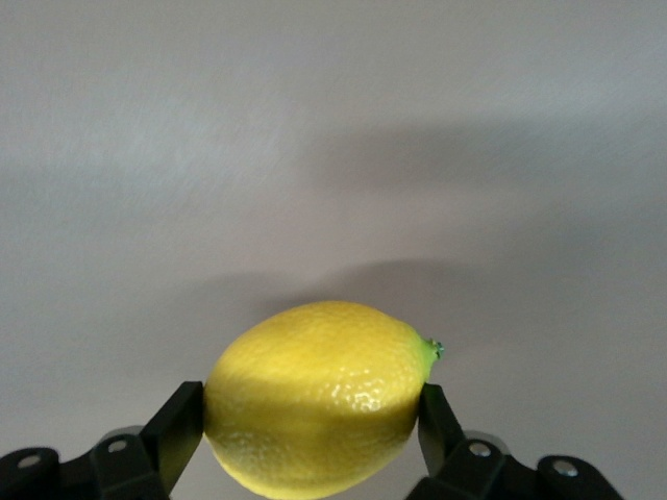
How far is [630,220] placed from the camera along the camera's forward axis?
0.201 meters

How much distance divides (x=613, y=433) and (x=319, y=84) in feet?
0.831

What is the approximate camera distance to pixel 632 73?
0.184m

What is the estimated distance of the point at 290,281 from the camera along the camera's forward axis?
211 mm

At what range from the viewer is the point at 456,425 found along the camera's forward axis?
12.2 cm

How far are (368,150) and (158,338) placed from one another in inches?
5.91

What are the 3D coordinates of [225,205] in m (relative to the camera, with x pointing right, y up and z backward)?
(-0.055, 0.024, -0.201)

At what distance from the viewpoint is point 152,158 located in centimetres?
19.5

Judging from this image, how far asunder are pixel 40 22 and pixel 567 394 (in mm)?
326

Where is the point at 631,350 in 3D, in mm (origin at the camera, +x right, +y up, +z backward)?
(161, -53, -219)

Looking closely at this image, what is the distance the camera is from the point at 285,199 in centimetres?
20.0

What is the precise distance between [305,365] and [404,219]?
0.098 metres

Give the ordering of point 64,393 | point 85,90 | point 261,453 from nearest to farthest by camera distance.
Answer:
point 261,453 < point 85,90 < point 64,393

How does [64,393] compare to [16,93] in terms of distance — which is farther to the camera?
[64,393]

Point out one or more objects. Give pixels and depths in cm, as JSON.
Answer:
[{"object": "lemon", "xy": [322, 396], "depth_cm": 12.9}]

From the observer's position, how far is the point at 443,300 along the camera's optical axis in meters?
0.214

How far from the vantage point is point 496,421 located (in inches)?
9.16

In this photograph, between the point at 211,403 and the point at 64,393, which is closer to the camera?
the point at 211,403
